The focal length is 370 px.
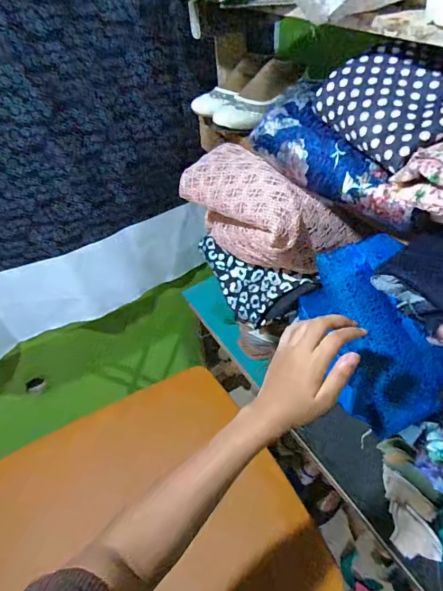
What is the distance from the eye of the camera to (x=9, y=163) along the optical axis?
72.5 cm

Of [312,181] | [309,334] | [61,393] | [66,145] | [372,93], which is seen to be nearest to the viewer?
[309,334]

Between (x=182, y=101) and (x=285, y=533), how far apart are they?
2.845 feet

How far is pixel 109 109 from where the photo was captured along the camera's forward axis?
774 mm

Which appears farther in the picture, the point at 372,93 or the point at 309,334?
the point at 372,93

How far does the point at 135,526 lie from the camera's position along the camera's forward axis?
13.52 inches

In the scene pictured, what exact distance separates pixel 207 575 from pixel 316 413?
35.1 centimetres

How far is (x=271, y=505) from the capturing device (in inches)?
23.50

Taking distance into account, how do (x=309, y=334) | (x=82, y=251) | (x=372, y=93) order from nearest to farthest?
(x=309, y=334), (x=372, y=93), (x=82, y=251)

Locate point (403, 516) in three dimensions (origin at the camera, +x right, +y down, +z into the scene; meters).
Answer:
(0.324, 0.394, 0.662)

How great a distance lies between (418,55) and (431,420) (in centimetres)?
44.8

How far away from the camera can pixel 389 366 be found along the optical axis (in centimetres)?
46.2

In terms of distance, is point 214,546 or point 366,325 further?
point 214,546

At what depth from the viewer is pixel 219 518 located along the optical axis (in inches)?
22.32

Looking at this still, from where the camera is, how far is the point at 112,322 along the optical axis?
1.19 m

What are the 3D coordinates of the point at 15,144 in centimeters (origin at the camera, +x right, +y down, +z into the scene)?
(-39.4, -28.9, 70.9)

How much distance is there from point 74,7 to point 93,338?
33.62 inches

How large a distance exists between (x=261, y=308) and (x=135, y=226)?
46.0 centimetres

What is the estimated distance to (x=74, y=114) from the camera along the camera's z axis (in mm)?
737

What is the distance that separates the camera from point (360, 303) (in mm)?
468

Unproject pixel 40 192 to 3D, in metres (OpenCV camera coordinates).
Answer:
(-0.384, -0.220, 0.789)

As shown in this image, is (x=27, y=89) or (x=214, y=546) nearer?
(x=214, y=546)

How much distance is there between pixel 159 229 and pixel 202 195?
367 mm
